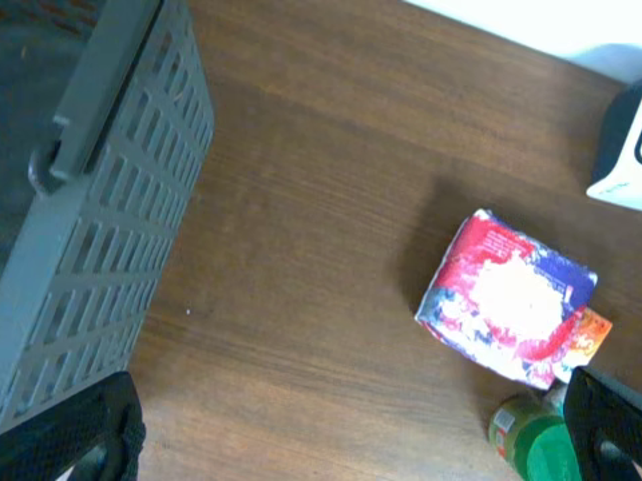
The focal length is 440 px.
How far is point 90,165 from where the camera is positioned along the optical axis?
20.1 centimetres

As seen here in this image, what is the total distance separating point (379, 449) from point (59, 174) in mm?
372

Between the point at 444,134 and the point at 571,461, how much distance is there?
32.7cm

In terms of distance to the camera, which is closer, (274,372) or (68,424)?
(68,424)

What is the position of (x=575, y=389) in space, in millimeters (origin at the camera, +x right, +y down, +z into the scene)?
(54, 31, 87)

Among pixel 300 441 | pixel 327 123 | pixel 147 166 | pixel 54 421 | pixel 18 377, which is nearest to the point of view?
pixel 54 421

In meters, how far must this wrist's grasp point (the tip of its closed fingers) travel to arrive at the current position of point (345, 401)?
0.36

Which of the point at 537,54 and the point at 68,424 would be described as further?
the point at 537,54

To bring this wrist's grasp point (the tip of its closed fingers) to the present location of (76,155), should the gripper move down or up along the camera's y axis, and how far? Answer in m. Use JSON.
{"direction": "up", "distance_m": 0.069}

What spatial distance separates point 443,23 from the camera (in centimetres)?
46.5

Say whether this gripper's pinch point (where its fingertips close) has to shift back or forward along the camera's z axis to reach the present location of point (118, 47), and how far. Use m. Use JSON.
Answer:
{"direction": "forward", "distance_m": 0.098}

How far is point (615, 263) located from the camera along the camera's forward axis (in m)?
0.44

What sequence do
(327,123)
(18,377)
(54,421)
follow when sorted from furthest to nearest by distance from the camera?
(327,123) → (18,377) → (54,421)

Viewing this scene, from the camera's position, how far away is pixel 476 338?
14.87 inches

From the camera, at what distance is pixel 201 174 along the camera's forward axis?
0.45 meters

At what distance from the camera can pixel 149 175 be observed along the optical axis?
285 millimetres

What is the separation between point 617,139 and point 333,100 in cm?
29.0

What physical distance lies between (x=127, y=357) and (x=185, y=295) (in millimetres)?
73

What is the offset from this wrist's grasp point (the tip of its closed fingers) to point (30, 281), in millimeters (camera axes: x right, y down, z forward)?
(-132, -16, 102)

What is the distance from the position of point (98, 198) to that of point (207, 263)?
0.23 meters

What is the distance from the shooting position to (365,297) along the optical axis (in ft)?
1.44

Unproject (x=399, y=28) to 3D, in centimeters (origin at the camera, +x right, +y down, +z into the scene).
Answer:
(8.5, -23.0, 46.5)

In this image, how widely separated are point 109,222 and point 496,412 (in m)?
0.39

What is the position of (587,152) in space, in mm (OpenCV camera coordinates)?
(294, -97, 453)

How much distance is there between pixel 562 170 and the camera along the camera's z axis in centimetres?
45.1

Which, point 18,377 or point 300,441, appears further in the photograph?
point 300,441

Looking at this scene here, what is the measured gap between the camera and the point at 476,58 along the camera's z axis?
0.46m
